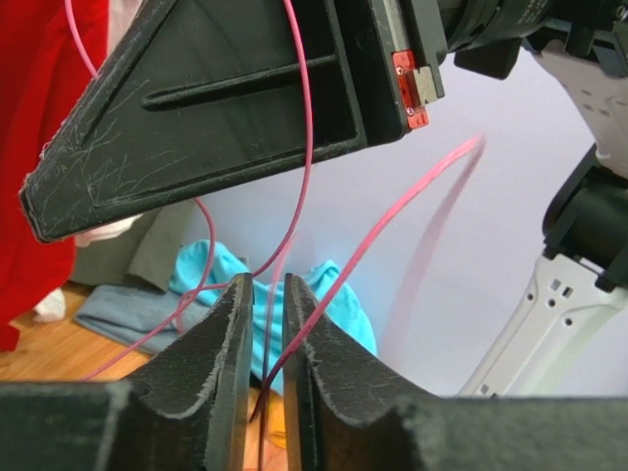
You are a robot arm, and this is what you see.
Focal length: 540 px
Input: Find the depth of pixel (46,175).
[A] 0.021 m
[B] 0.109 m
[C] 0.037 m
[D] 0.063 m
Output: B
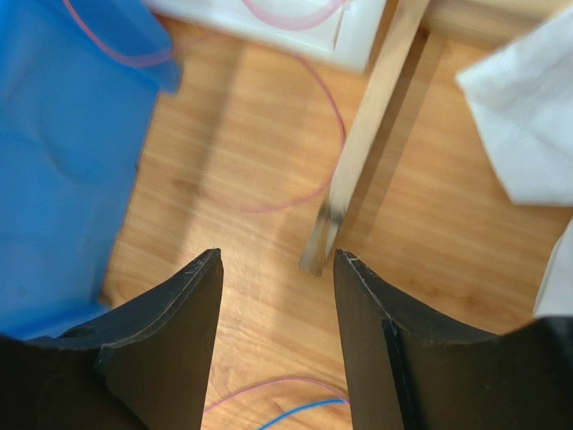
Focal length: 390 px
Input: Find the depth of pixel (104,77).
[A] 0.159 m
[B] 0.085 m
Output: A
